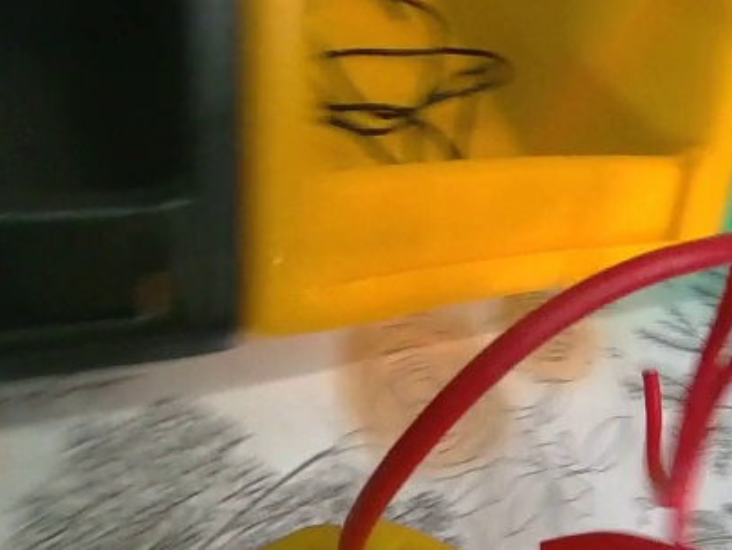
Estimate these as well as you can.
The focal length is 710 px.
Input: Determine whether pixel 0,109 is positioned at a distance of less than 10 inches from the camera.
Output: Yes
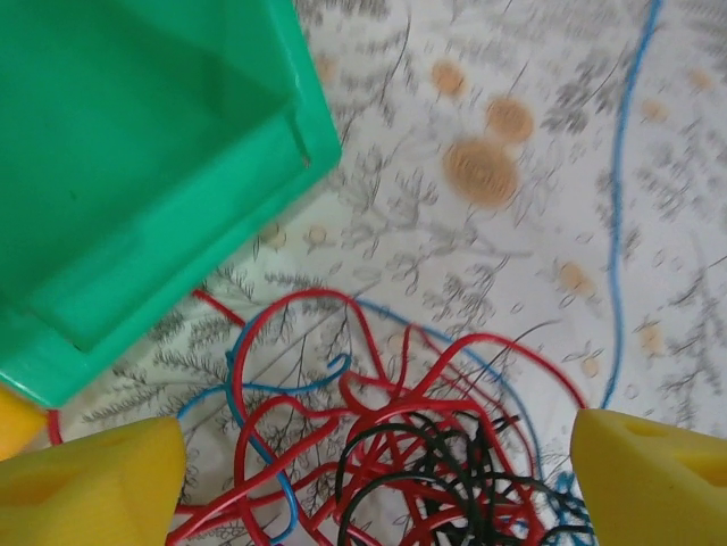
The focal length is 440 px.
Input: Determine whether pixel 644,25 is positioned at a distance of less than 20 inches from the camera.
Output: Yes
